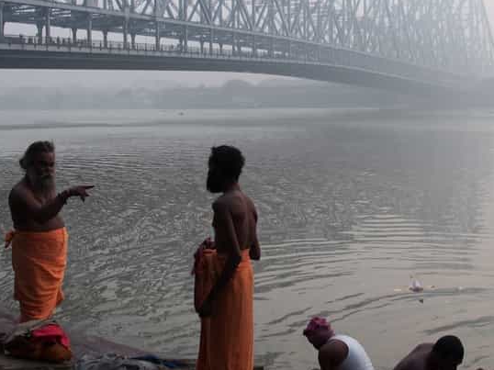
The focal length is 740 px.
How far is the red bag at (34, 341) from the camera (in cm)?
387.1
